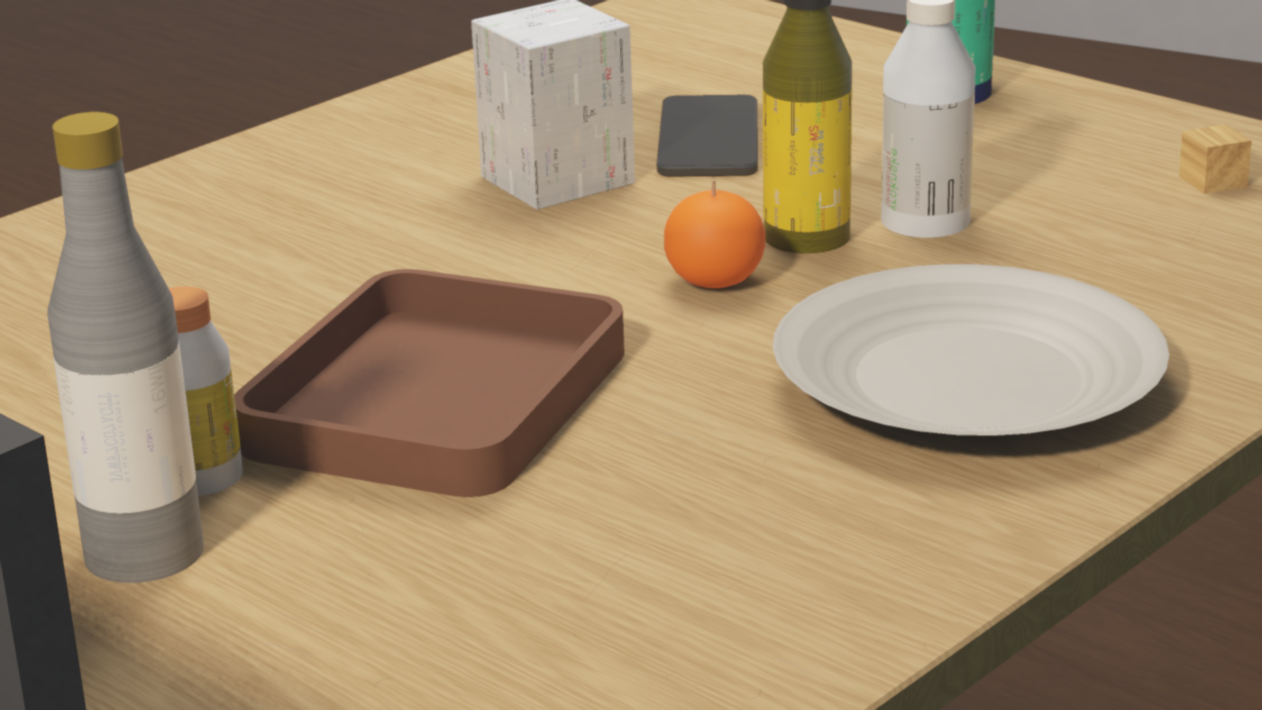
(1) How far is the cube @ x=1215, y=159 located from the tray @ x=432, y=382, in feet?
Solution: 1.8 ft or so.
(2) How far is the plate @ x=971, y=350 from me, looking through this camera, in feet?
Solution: I'd say 4.6 ft.
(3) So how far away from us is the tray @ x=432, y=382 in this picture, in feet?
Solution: 4.5 ft or so.
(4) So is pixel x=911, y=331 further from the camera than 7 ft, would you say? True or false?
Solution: false
